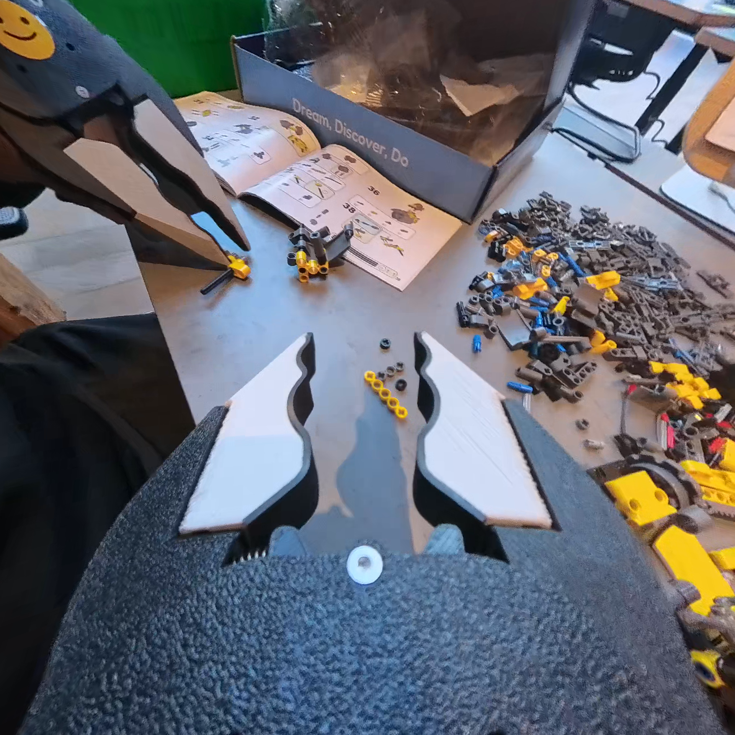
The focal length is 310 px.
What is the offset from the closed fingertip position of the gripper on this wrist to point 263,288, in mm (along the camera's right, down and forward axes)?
(-80, -47, 85)

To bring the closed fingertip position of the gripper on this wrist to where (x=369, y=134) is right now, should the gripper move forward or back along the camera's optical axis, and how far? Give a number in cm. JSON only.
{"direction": "forward", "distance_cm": 15.9}

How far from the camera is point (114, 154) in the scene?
0.184 m

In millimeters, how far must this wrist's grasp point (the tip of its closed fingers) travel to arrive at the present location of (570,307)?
201

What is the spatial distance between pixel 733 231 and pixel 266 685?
0.610 metres

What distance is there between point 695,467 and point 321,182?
36.4 centimetres

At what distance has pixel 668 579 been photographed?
12.9 cm

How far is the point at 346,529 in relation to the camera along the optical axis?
0.161 m

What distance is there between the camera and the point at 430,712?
3.8cm

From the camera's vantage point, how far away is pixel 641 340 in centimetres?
24.9

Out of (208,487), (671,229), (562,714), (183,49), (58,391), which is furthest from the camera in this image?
(671,229)

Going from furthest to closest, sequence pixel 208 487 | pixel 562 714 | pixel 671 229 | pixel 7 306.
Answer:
pixel 7 306, pixel 671 229, pixel 208 487, pixel 562 714

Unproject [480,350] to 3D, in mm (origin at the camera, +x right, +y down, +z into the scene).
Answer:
(83, -13, 228)

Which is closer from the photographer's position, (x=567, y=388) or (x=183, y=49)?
(x=567, y=388)

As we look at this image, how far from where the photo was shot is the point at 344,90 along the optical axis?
31.5 centimetres

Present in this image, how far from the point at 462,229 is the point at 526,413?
274 mm

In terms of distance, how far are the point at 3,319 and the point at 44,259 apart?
505 millimetres

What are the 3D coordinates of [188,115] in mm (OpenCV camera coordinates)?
(-199, -280, 343)

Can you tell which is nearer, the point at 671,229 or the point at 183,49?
the point at 183,49

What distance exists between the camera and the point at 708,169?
324 mm

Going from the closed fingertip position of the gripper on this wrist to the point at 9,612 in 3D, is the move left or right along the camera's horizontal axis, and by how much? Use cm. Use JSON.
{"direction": "left", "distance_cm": 15.8}

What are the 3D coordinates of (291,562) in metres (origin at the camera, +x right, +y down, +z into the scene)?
(-0.013, 0.033, 0.052)

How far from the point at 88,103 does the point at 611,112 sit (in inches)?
108.40

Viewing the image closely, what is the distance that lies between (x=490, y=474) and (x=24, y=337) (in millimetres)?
435

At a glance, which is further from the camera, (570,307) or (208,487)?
(570,307)

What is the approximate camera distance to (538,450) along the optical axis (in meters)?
0.078

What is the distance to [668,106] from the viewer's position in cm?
155.2
